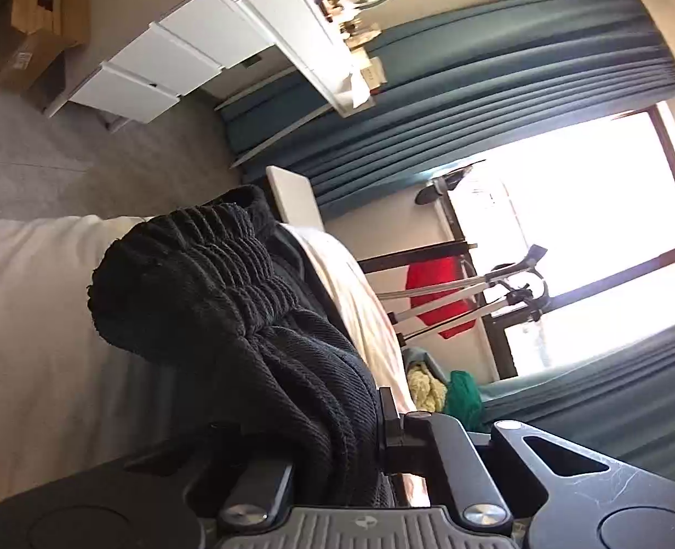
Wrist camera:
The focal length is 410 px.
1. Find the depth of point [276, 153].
201.4 centimetres
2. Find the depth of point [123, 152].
121.2 centimetres
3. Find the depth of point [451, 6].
168.9 centimetres
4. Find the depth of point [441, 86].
182.7 centimetres
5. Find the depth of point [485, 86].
175.8 centimetres
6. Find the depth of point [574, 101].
164.6 centimetres
